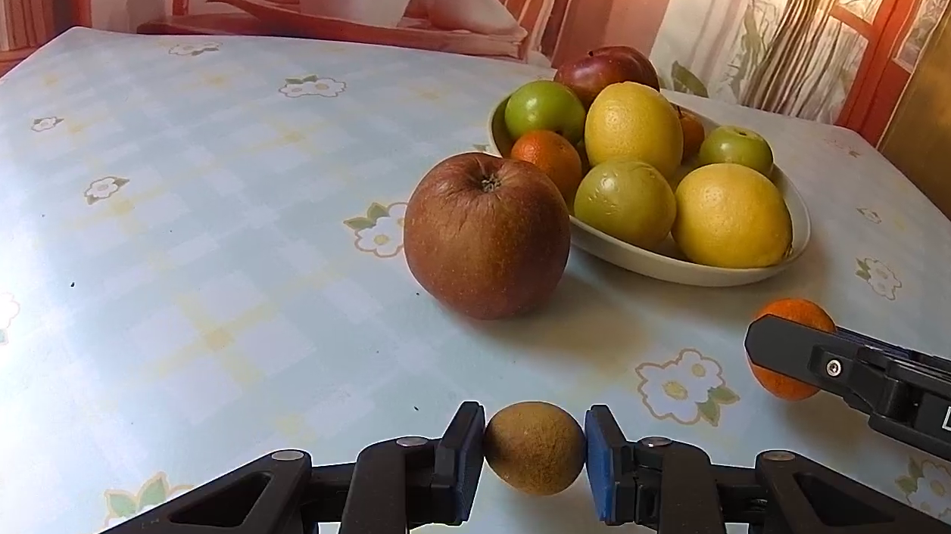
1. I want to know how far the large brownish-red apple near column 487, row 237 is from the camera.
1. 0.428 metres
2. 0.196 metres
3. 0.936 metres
2
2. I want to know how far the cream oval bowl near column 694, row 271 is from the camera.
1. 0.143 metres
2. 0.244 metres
2
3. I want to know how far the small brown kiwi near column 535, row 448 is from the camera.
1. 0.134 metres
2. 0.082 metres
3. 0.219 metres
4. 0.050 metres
1
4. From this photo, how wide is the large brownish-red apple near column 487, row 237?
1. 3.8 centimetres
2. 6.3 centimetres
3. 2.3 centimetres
2
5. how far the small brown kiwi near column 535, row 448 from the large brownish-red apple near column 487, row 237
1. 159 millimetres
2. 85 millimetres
2
